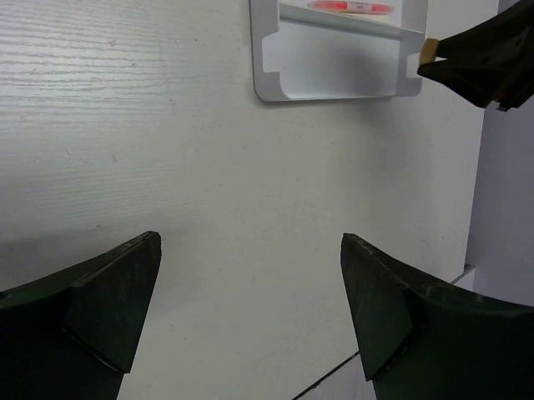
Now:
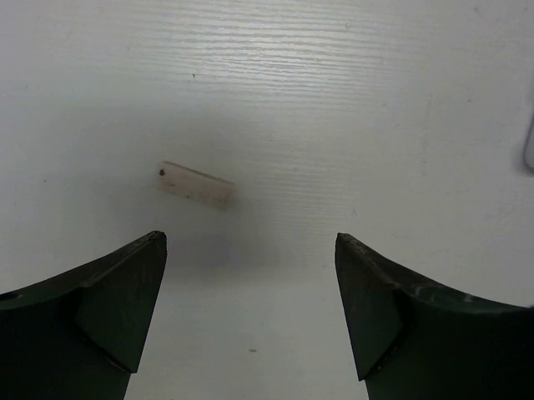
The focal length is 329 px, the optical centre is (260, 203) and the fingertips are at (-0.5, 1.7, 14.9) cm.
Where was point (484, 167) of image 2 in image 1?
[227, 102]
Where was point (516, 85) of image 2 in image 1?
[230, 28]
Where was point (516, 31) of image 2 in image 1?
out of view
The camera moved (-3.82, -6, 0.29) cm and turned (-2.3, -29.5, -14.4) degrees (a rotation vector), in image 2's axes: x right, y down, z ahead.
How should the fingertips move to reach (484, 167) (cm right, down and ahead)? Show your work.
In image 1: (227, 102)
Lens distortion: small
Without the rotation = (227, 102) rotated by (2.3, 29.5, 14.4) degrees = (437, 93)
Parallax in y = 93 - 167 = -74 px
Pixels from centre = 93 - 203 = -110 px
Depth = (focal length * move down - pixels from centre * move ahead) / parallax = (329 * (-6) - (-110) * 0.29) / (-74) = (-1974 - (-31.9)) / (-74) = -1942.1 / (-74) = 26.2 cm
Right of the camera ~ 18.1 cm
Down from the camera ~ -2.9 cm
Offset = (right, down, depth) - fingertips = (18.1, -2.9, 26.2) - (-0.5, 1.7, 14.9) = (18.6, -4.6, 11.3) cm
Would the fingertips close on that exact spot? no
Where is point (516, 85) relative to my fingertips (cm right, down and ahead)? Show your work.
In image 1: (230, 28)
Lens distortion: small
Without the rotation = (230, 28) rotated by (2.3, 29.5, 14.4) degrees = (465, 7)
Parallax in y = 7 - 85 = -78 px
Pixels from centre = 7 - 203 = -196 px
Depth = (focal length * move down - pixels from centre * move ahead) / parallax = (329 * (-6) - (-196) * 0.29) / (-78) = (-1974 - (-56.84)) / (-78) = -1917.16 / (-78) = 24.6 cm
Right of the camera ~ 19.4 cm
Down from the camera ~ -8.9 cm
Offset = (right, down, depth) - fingertips = (19.4, -8.9, 24.6) - (-0.5, 1.7, 14.9) = (19.9, -10.6, 9.7) cm
Would the fingertips close on that exact spot? no
